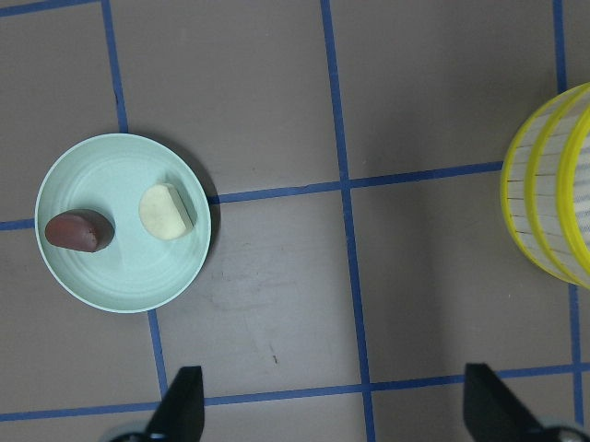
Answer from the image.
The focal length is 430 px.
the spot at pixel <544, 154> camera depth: 0.375 m
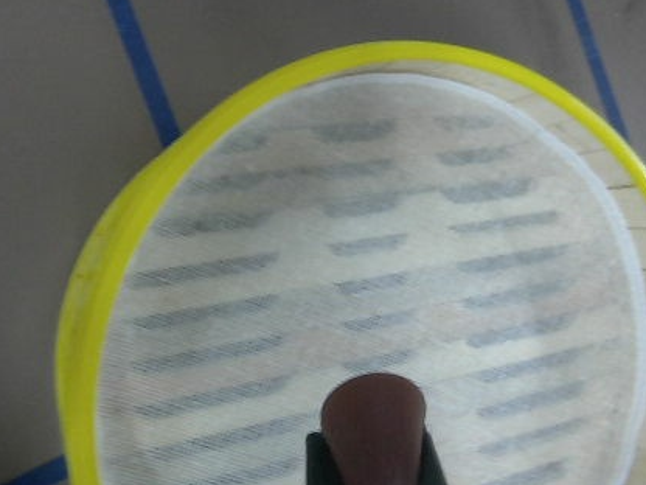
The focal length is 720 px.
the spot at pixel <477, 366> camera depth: 0.271 m
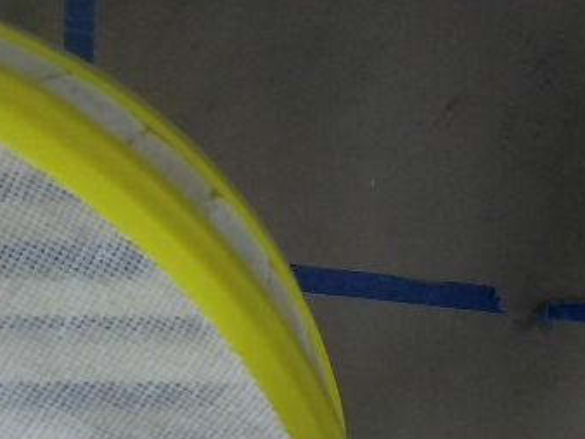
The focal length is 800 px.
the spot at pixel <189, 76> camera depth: 0.270 m
